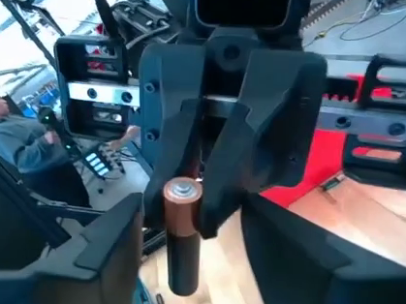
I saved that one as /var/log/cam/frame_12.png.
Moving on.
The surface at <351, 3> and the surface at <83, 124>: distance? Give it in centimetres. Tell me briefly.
~496.9 cm

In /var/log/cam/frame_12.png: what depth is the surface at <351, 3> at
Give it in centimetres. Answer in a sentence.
The camera is 432.8 cm from the surface at <351, 3>.

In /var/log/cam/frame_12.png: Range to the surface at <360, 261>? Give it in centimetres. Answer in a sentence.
The camera is 6.7 cm from the surface at <360, 261>.

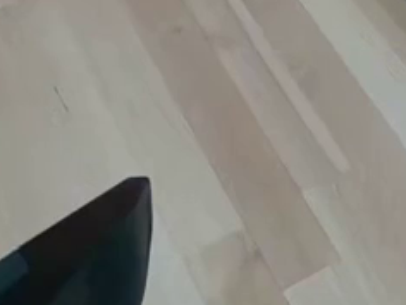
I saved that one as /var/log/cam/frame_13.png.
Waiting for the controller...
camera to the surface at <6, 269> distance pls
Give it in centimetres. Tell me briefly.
Maybe 7.2 cm.

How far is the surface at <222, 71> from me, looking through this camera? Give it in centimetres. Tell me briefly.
43.0 cm.

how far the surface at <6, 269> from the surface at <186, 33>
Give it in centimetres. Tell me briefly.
approx 38.7 cm

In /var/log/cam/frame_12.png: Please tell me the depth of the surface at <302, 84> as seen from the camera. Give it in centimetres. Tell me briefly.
Roughly 12.4 cm.

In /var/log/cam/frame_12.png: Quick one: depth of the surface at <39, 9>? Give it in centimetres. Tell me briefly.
Roughly 222.2 cm from the viewpoint.

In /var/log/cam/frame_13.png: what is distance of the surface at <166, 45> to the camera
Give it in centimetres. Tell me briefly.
Approximately 43.6 cm.

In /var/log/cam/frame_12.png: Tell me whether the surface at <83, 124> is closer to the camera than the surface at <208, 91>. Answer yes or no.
no

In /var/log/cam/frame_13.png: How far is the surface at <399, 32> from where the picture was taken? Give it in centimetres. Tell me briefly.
About 46.7 cm from the camera.

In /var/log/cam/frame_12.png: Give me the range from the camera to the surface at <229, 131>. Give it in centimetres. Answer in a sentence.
That's 10.4 cm.

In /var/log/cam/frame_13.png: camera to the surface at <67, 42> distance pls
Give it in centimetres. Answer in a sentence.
It's roughly 42.8 cm from the lens.

